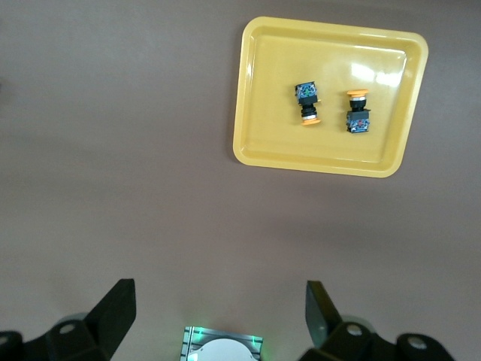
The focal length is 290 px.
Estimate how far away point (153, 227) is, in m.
0.636
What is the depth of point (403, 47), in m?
0.530
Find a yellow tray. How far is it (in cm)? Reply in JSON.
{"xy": [278, 75], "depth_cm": 55.1}
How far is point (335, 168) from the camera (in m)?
0.575
